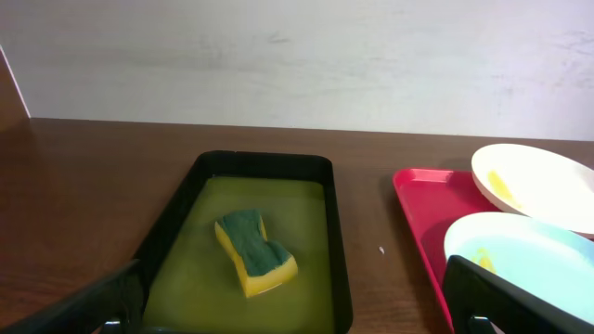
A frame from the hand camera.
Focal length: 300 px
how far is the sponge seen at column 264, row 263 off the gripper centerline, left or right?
3.1 cm to the left
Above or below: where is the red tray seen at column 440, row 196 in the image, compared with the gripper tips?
above
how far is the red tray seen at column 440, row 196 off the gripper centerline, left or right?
20.4 cm to the right
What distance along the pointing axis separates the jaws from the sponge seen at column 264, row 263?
14.3 cm
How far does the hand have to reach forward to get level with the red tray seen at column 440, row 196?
29.9 cm
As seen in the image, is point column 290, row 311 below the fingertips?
yes
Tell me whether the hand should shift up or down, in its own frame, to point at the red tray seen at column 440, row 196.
down
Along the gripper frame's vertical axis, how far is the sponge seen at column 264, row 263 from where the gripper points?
13.3 cm down
